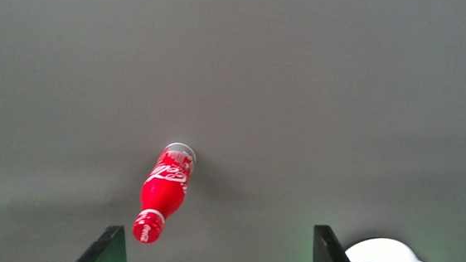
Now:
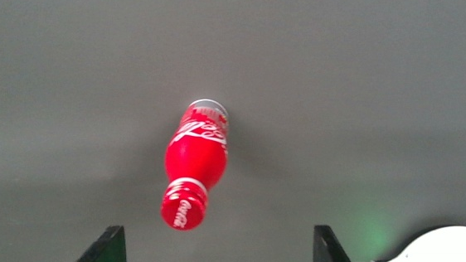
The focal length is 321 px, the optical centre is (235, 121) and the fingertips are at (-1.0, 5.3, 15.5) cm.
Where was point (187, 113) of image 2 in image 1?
[162, 155]
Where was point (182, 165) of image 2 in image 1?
[150, 199]
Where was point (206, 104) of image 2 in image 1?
[176, 148]
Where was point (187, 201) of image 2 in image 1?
[149, 225]
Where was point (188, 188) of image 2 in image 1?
[150, 217]
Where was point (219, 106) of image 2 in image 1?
[187, 149]
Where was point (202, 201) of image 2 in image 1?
[159, 225]
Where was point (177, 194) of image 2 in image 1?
[143, 220]
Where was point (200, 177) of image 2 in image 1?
[160, 208]
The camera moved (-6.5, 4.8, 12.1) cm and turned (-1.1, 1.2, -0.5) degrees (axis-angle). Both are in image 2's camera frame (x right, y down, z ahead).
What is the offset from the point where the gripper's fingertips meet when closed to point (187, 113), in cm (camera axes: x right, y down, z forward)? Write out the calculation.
Same point in image 1: (162, 155)
Lens distortion: small
With the camera's turn undone = (162, 155) rotated by (1.1, -1.2, 0.5) degrees = (155, 148)
Parallax in y = 148 - 113 = 35 px
Pixels from centre = 148 - 121 = 27 px
Depth = (focal length · move down - pixels from centre · move ahead) / parallax = (321 · 4.8 - 27 · 12.1) / 35 = (1540.8 - 326.7) / 35 = 1214.1 / 35 = 34.7 cm
Right of the camera = (x - centre x) · depth / focal length = (187 - 235) · 34.7 / 321 = -5.2 cm
Down from the camera = (y - centre y) · depth / focal length = (113 - 121) · 34.7 / 321 = -0.9 cm
From the fingertips = (right, down, depth) - fingertips = (-5.2, -0.9, 34.7) - (-1.0, 5.3, 15.5) = (-4.2, -6.2, 19.2) cm
Between the fingers? no
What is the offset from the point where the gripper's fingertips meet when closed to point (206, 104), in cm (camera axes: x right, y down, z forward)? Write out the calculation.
Same point in image 1: (176, 148)
Lens distortion: small
With the camera's turn undone = (176, 148) rotated by (1.1, -1.2, 0.5) degrees = (169, 141)
Parallax in x = 169 - 206 = -37 px
Pixels from centre = 169 - 235 = -66 px
Depth = (focal length · move right - pixels from centre · move ahead) / parallax = (321 · (-6.5) - (-66) · 12.1) / (-37) = (-2086.5 - (-798.6)) / (-37) = -1287.9 / (-37) = 34.8 cm
Right of the camera ≈ -3.3 cm
Down from the camera ≈ -1.8 cm
From the fingertips = (right, down, depth) - fingertips = (-3.3, -1.8, 34.8) - (-1.0, 5.3, 15.5) = (-2.3, -7.1, 19.3) cm
Between the fingers? no
